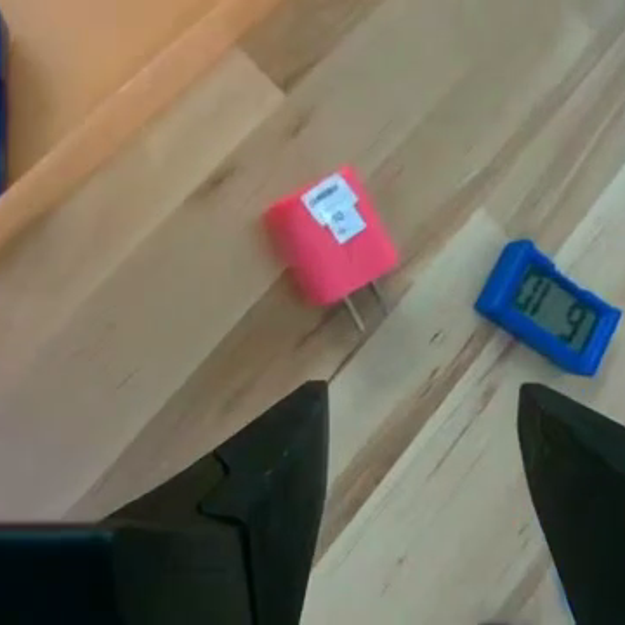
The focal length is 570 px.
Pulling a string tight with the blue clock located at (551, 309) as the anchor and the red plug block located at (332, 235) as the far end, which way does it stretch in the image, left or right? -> left
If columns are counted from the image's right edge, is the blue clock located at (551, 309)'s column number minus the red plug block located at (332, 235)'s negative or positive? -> negative
